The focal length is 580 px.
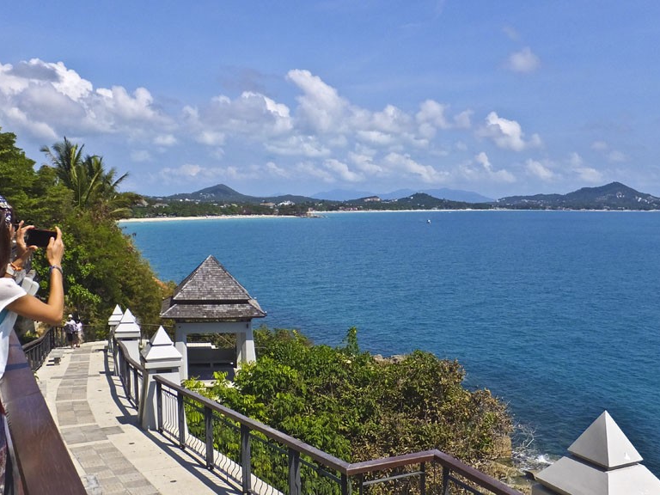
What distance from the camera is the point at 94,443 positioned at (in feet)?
28.7

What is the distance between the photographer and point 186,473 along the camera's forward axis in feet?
24.3

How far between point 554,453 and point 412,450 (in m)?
9.70

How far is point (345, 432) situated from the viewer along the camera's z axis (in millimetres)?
12975

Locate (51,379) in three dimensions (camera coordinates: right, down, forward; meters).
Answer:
(-7.06, 3.34, 14.14)

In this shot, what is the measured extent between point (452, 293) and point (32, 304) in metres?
56.7

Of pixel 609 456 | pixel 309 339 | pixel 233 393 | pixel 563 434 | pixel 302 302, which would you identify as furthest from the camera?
pixel 302 302

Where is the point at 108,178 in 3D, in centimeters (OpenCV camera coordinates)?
(-1860, -581, 4730)

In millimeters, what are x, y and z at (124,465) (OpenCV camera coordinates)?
(-2832, 2998, 7754)

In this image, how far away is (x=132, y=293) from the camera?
31.2m

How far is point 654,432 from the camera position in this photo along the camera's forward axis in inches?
928

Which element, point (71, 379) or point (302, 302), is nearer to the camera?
point (71, 379)

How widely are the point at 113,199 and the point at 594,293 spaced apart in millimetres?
45362

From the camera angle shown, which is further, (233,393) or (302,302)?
(302,302)

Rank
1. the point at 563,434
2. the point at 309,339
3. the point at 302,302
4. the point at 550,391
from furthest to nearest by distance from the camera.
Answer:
the point at 302,302 > the point at 309,339 > the point at 550,391 > the point at 563,434

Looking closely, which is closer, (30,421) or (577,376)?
(30,421)

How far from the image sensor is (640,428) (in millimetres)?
24042

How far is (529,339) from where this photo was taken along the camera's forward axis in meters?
38.2

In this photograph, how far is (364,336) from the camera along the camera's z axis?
38.6 m

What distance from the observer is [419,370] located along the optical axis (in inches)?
558

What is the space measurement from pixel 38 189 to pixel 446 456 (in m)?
40.2

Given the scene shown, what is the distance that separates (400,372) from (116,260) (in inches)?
757

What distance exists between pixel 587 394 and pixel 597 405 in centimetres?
159
